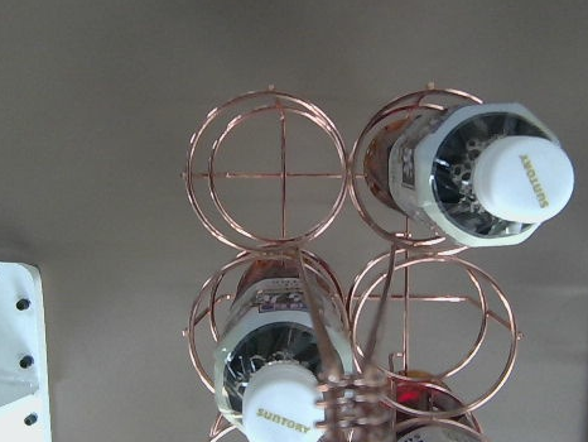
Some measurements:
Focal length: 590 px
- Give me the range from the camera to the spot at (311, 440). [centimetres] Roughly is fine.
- 21 cm
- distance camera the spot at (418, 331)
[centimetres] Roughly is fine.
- 55 cm
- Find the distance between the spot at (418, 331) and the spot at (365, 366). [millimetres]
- 356 mm
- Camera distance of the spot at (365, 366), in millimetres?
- 210 mm
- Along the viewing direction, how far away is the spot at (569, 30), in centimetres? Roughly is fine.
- 50 cm
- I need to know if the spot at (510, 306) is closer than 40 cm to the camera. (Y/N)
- N
